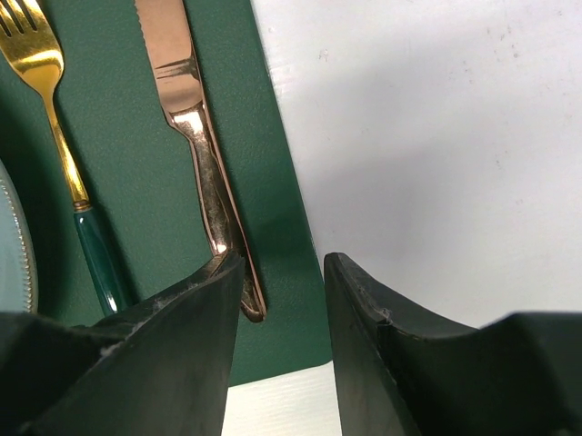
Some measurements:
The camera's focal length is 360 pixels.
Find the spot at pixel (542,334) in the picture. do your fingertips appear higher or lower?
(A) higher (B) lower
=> A
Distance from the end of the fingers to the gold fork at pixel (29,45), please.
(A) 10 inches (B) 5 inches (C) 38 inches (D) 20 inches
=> B
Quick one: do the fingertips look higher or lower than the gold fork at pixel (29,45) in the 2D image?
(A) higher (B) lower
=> B
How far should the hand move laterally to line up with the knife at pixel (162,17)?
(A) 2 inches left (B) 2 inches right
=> A
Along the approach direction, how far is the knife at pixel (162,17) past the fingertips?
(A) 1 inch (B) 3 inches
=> B
